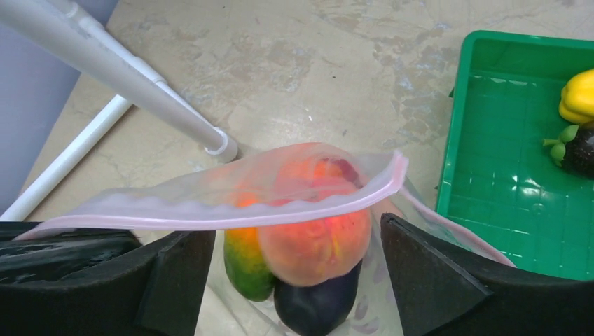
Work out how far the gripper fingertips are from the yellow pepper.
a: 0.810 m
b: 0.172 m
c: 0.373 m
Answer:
c
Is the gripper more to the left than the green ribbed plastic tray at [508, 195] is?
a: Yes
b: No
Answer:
a
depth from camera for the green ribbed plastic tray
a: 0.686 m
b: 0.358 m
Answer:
b
